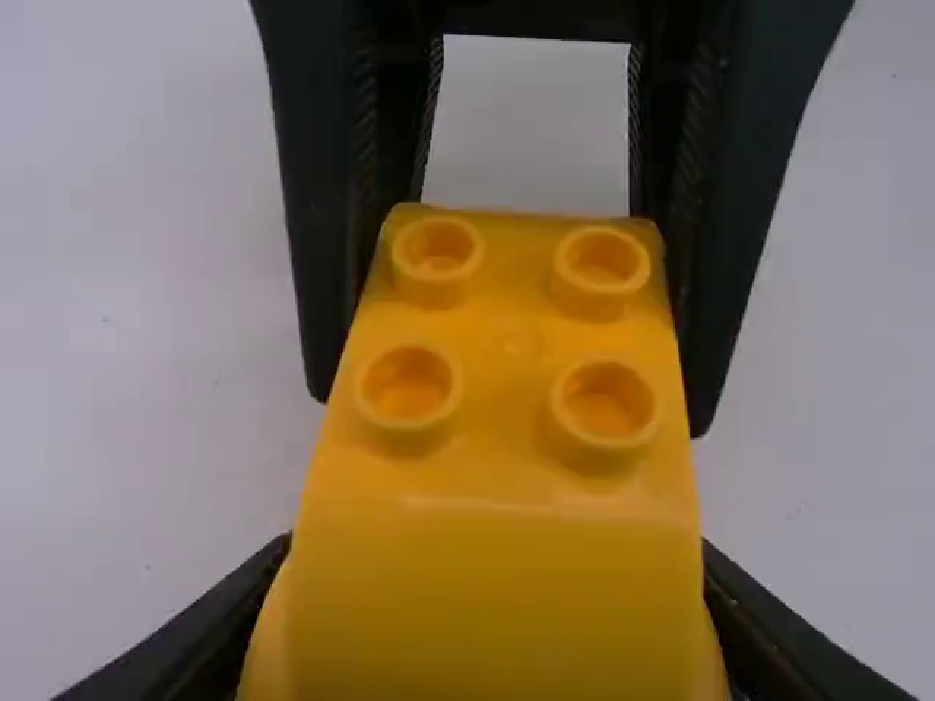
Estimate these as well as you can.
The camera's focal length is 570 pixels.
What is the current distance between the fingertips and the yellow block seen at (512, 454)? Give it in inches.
2.0 inches

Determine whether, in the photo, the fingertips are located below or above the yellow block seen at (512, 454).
below

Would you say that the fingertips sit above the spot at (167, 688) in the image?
yes

